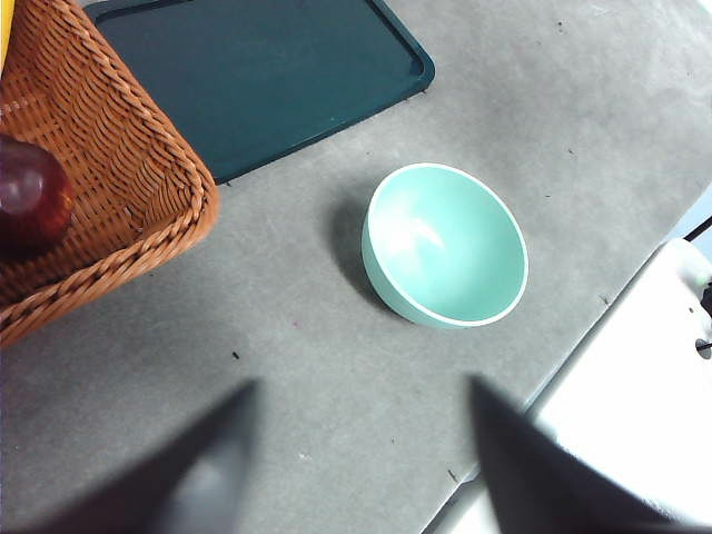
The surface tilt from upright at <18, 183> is 65°.
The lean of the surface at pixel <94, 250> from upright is 89°.
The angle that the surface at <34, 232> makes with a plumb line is 13°.
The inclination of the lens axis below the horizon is 58°.
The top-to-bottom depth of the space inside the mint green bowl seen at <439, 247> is 2.1 inches.
